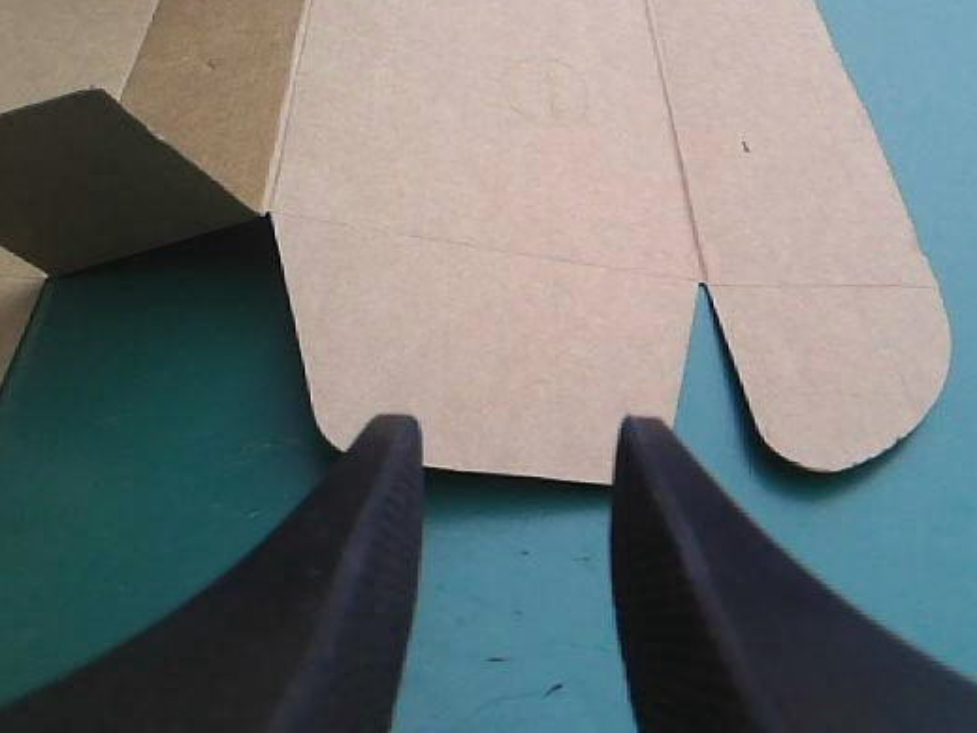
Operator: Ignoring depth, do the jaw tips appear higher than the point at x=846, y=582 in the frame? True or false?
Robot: true
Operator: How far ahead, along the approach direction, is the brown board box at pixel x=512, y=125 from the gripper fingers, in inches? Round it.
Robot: 13 in
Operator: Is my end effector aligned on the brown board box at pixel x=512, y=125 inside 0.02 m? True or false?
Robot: false
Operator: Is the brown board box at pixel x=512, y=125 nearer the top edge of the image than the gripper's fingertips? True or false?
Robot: true
